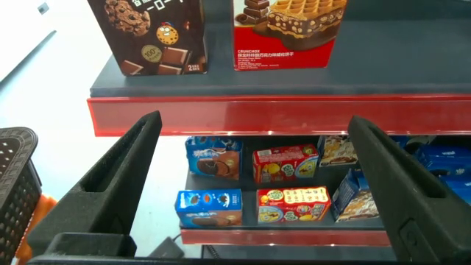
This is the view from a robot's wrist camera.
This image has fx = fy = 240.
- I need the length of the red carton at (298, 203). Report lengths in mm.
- 146 mm.
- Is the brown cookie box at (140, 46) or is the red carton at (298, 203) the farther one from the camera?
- The red carton.
